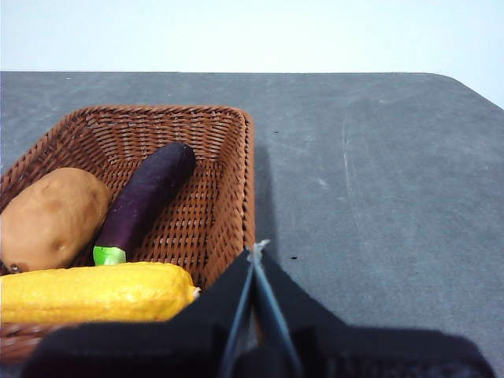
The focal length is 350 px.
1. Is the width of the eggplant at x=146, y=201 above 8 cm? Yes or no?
no
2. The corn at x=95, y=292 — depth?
20 cm
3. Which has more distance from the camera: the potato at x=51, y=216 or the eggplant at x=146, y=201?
the eggplant
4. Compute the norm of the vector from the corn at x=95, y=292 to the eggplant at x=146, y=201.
10 cm
